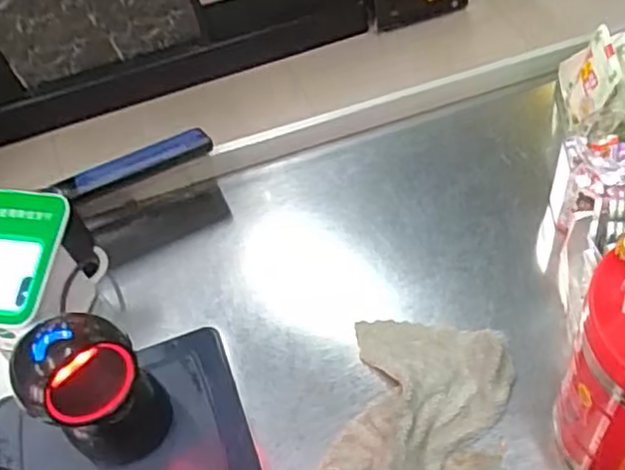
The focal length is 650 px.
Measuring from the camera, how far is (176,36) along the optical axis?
2.295 metres

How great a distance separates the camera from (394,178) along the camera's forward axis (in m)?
0.823

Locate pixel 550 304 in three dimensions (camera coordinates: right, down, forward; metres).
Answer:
(0.259, 0.074, 0.667)

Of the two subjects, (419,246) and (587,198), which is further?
(419,246)

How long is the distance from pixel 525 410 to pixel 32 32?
197.6 centimetres

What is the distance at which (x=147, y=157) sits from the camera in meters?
0.828

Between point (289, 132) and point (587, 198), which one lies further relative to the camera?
point (289, 132)

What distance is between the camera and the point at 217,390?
0.663 metres

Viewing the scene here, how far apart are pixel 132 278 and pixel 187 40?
1.701 meters

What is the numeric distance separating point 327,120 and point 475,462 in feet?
1.584

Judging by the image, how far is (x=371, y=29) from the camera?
99.40 inches

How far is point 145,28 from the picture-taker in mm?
2233

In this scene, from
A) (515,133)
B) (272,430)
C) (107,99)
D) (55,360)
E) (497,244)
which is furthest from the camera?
(107,99)

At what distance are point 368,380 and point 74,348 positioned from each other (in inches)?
10.47

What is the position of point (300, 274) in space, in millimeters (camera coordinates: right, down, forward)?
(-11, 47, 740)

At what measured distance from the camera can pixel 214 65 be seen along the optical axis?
7.877 feet

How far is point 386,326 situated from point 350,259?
101mm

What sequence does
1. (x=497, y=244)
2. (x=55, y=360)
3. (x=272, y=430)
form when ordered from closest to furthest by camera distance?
(x=55, y=360) < (x=272, y=430) < (x=497, y=244)

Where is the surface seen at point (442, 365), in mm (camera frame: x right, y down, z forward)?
(131, 132, 627)

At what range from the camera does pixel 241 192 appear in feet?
2.768

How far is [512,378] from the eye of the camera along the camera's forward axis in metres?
0.609

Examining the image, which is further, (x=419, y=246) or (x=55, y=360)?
(x=419, y=246)

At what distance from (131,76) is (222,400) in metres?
1.879
